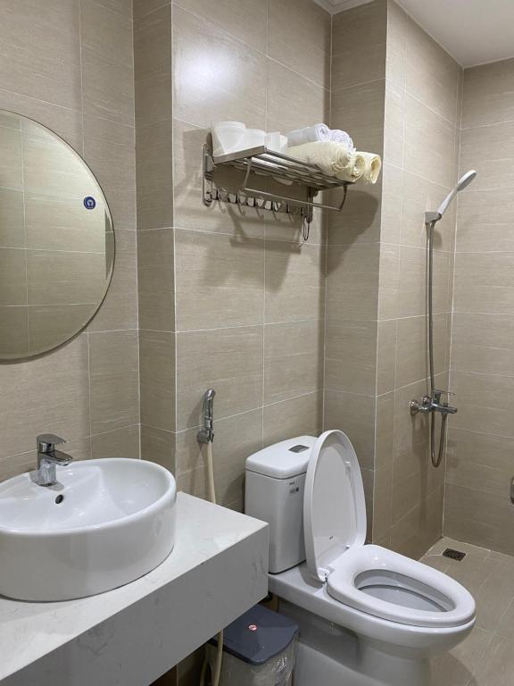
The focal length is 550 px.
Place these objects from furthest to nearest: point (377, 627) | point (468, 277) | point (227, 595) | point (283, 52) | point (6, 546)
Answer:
1. point (468, 277)
2. point (283, 52)
3. point (377, 627)
4. point (227, 595)
5. point (6, 546)

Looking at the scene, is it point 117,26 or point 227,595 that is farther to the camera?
point 117,26

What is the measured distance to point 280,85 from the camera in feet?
6.64

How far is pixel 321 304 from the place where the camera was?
2.36 meters

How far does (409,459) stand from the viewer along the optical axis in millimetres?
2584

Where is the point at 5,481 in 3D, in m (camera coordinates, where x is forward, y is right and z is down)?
(1.35, -0.62, 0.34)

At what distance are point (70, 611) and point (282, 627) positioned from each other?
91 cm

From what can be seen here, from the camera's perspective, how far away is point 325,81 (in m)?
2.28

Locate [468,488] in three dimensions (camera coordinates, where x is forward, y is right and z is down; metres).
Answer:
(2.94, 1.14, 0.78)

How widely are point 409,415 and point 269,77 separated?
5.15 feet

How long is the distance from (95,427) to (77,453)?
9 centimetres

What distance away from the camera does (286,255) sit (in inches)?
83.8

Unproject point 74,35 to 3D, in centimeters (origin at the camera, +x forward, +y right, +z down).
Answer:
(154, -51, -87)

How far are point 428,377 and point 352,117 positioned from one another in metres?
1.29

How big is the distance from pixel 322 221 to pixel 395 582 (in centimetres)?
144

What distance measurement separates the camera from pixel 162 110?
5.39 feet

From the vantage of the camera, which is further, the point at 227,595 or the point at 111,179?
the point at 111,179

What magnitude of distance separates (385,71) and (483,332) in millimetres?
1389

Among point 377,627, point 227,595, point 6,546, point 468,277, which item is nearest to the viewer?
point 6,546

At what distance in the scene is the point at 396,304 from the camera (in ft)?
7.77

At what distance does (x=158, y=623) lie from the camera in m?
1.20

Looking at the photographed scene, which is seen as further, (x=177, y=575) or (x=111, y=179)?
(x=111, y=179)

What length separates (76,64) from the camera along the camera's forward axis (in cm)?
155
